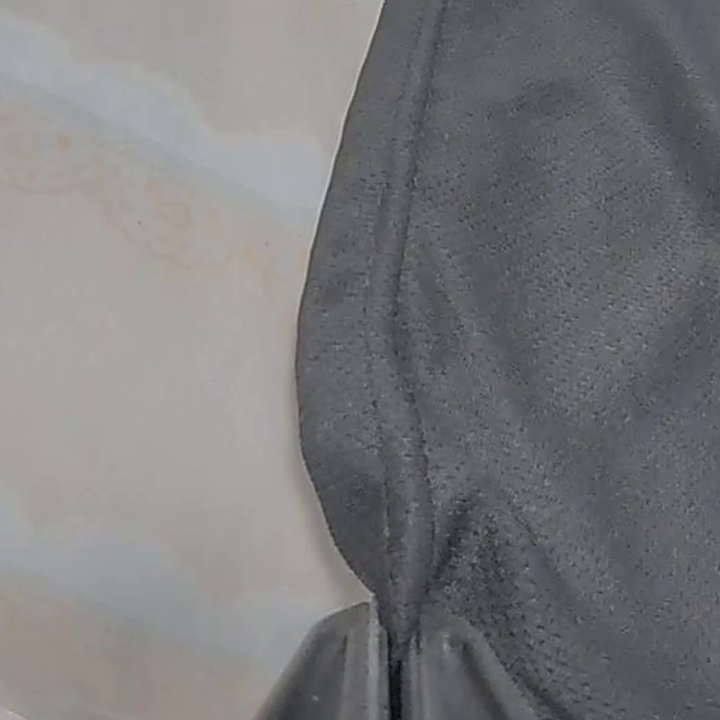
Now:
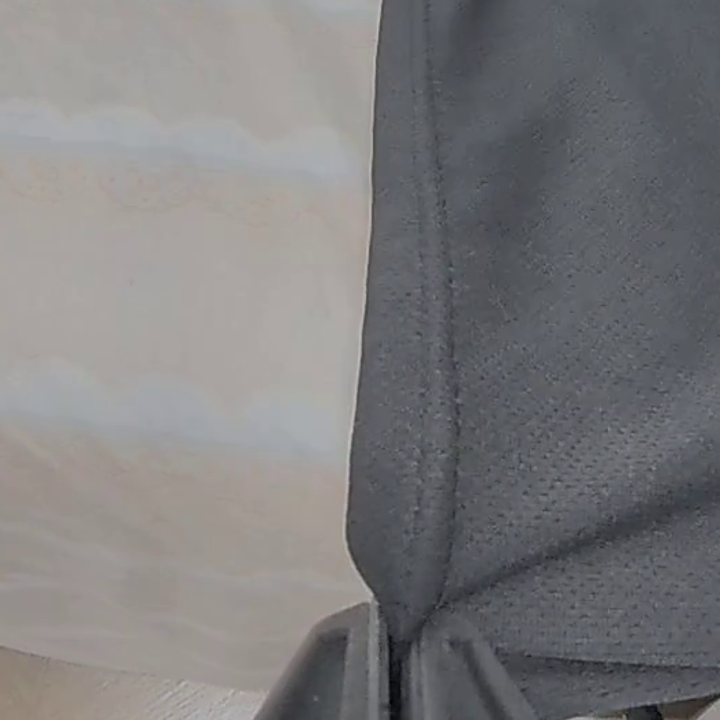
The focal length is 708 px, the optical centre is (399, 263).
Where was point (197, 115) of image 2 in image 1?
[130, 63]
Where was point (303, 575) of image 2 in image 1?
[115, 719]
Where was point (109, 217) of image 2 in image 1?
out of view
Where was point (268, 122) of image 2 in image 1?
[227, 102]
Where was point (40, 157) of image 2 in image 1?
out of view
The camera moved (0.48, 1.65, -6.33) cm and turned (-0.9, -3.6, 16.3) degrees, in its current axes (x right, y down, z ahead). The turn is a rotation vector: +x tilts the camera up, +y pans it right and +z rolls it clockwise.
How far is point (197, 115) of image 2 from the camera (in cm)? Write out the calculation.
Match in image 1: (130, 63)
Lens distortion: too large to triangulate
Depth by eye ≈ 19.4 cm
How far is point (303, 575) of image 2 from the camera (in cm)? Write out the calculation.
Match in image 1: (115, 719)
Lens distortion: too large to triangulate
Depth by eye ≈ 19.8 cm
